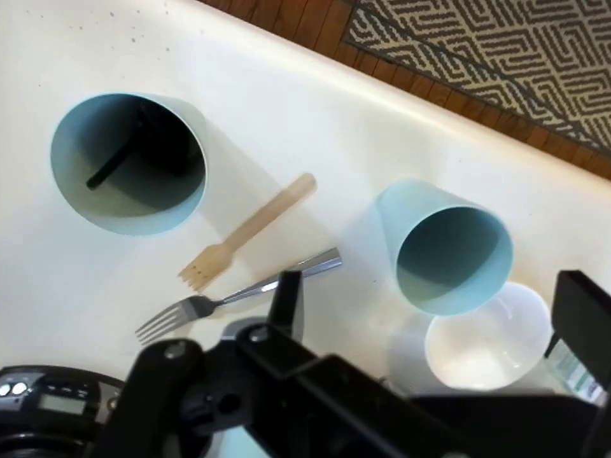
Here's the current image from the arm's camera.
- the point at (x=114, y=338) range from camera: 47 centimetres
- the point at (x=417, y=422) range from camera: 8 centimetres
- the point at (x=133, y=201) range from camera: 34 centimetres
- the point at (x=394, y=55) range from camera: 138 centimetres
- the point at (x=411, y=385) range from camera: 52 centimetres
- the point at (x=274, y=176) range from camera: 43 centimetres
